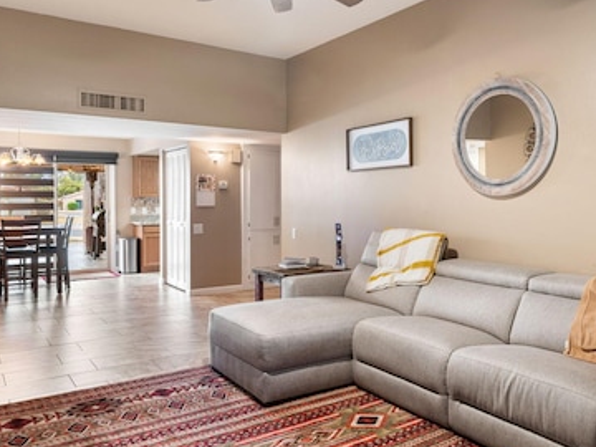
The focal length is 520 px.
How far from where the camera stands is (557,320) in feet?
9.16

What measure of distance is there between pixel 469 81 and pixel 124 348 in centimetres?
362

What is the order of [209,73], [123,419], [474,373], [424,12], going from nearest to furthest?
[474,373] < [123,419] < [424,12] < [209,73]

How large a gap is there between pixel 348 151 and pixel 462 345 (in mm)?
2576

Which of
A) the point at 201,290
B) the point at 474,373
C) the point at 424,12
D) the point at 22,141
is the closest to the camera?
the point at 474,373

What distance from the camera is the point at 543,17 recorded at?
3184 mm

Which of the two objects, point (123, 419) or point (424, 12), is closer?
point (123, 419)

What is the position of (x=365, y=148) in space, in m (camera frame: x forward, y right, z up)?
(4.81, 0.64, 0.71)

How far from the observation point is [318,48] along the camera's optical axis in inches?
211

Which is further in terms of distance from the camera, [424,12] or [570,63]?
[424,12]

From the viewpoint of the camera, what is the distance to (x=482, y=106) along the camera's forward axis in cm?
367

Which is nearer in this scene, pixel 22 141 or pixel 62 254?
pixel 62 254

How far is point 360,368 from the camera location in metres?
3.46

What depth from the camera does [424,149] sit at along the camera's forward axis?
165 inches

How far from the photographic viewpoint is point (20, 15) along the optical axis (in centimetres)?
439

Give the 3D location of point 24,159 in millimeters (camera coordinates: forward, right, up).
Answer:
(8937, -4516, 1083)

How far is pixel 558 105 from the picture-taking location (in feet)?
10.4

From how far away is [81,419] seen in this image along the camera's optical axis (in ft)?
10.6

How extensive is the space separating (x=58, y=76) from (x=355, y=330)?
10.9 feet

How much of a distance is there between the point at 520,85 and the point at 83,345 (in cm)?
420

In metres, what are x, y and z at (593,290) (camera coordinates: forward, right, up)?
(2.66, 1.54, -0.35)

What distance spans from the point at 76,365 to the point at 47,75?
2.42 metres

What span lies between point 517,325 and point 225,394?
1.88 m
